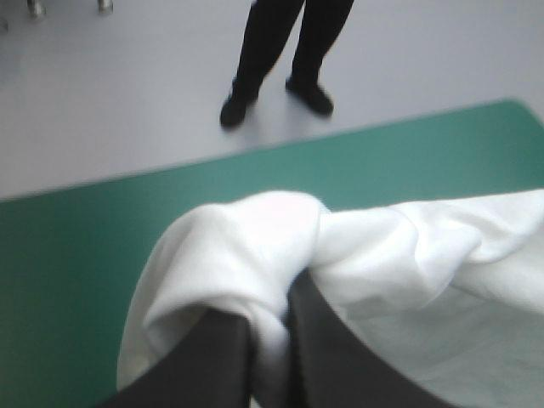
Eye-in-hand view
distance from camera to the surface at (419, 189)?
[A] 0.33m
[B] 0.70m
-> [B] 0.70m
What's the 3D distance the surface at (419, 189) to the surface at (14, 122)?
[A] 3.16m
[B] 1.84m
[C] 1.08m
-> [B] 1.84m
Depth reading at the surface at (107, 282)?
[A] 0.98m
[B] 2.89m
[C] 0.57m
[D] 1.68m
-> [C] 0.57m
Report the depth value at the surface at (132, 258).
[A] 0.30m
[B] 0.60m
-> [B] 0.60m
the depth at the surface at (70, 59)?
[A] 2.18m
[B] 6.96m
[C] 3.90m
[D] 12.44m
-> [A] 2.18m
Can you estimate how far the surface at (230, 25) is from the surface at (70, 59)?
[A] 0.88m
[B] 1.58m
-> [A] 0.88m
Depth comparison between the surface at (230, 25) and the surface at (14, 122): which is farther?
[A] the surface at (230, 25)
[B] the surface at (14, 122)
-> [A] the surface at (230, 25)
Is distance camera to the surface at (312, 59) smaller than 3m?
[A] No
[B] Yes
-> [B] Yes
